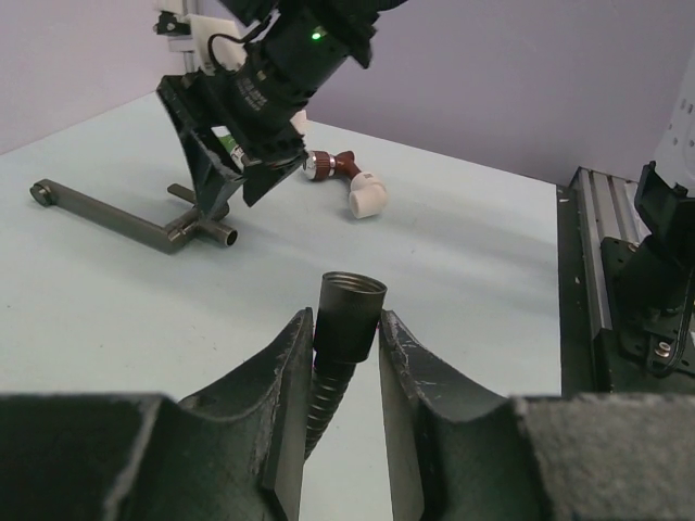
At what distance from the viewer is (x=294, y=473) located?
0.319 ft

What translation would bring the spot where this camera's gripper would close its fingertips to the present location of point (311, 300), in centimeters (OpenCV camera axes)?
(-3.7, 1.7, 26.0)

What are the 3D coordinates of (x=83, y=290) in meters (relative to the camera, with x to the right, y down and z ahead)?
(-0.246, 0.024, 0.387)

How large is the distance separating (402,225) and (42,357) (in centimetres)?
37.9

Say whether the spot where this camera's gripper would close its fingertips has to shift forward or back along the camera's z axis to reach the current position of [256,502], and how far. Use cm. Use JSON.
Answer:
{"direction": "back", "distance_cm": 8.0}

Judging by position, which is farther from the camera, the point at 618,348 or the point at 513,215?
the point at 513,215

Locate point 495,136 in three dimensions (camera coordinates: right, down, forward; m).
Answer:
(0.243, -0.215, 0.710)

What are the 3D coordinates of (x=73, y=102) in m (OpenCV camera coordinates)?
(-0.402, -0.233, 0.607)

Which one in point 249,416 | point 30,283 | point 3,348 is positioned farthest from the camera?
point 30,283

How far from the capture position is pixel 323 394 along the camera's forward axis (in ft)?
0.462

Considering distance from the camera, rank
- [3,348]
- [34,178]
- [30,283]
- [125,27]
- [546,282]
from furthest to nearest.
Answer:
1. [125,27]
2. [34,178]
3. [546,282]
4. [30,283]
5. [3,348]

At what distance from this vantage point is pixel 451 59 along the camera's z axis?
26.07 inches

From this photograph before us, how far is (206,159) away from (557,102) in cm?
55.2

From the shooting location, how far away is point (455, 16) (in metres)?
0.626

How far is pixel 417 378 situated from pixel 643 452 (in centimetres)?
5.3

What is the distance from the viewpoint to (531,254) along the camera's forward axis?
50.5 cm

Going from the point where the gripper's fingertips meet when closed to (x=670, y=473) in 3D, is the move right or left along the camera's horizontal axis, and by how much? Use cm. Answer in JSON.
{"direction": "right", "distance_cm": 2.5}

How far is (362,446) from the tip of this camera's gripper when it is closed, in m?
0.193

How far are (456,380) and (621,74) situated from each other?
69.9cm

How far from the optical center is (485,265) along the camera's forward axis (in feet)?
1.570

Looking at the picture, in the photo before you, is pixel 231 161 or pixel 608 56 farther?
pixel 608 56

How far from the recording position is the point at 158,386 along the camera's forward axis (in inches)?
12.72

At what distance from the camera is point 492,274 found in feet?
1.535

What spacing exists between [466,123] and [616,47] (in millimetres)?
226

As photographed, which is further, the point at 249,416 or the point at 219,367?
the point at 219,367

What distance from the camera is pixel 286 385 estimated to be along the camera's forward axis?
0.083m

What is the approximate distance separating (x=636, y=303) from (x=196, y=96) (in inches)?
18.32
